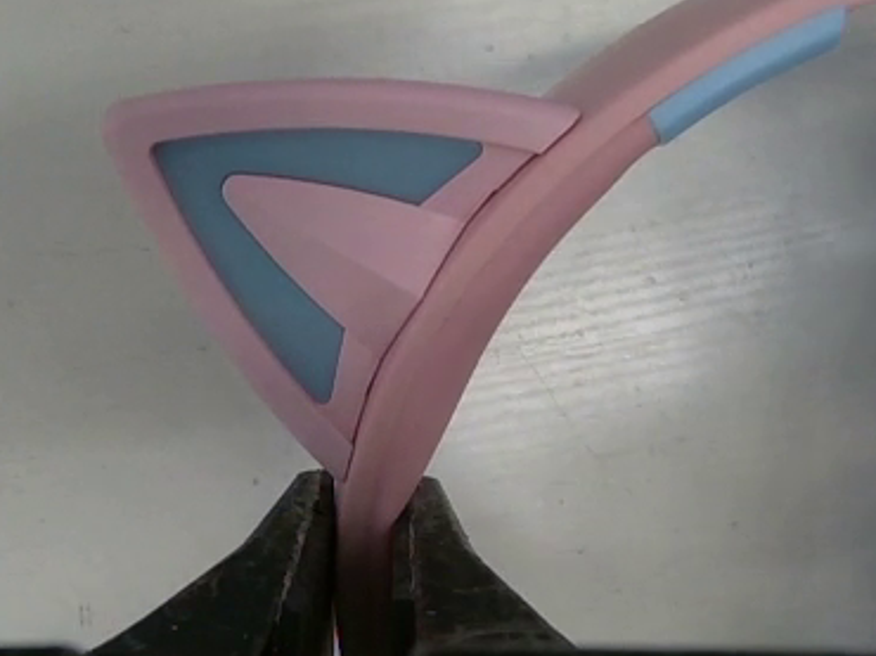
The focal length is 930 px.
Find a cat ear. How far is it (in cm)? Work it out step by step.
Position in the image: (306, 204)
Edge pixels: (155, 96), (432, 277)
Apparent size = sqrt((432 - 155)^2 + (277 - 96)^2) = 331 px
Actual size ≈ 3.7 cm
Distance from the camera = focal length * actual size / apparent size = 930 * 3.7 / 331 = 10.4 cm
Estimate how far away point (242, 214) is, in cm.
10.7
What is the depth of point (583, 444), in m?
0.221
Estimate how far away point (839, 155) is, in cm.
19.9
